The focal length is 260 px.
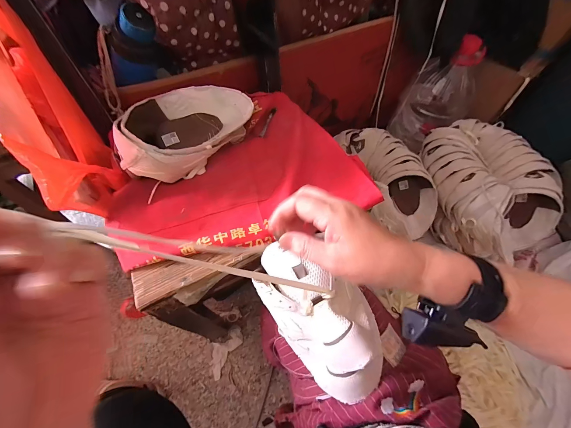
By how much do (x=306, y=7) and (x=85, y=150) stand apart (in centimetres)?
50.7

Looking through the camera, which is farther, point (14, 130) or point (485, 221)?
point (485, 221)

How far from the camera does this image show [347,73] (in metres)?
0.732

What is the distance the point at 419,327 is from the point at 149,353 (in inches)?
30.60

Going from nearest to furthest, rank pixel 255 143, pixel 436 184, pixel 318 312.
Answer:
pixel 318 312 < pixel 255 143 < pixel 436 184

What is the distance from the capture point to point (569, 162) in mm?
921

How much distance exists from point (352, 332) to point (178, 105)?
47.5 centimetres

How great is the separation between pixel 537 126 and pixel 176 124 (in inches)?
50.93

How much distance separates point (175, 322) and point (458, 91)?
1.029 meters

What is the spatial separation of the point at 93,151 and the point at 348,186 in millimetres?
444

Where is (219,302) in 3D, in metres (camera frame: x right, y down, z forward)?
(-0.212, 0.283, 0.823)

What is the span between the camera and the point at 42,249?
0.133 metres

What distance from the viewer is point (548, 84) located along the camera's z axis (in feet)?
2.945

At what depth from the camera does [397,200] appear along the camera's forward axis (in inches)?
31.20

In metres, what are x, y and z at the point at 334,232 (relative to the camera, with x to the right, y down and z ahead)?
(0.045, 0.017, 0.234)

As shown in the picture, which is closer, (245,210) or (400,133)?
(245,210)

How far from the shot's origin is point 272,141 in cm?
50.5

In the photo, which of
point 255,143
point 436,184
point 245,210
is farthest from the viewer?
point 436,184

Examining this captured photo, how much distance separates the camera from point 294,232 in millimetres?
255

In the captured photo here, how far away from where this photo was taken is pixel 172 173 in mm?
430

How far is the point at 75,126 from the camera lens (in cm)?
40.9

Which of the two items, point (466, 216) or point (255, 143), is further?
point (466, 216)

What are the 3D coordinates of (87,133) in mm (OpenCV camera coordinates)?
(-336, -137, 434)
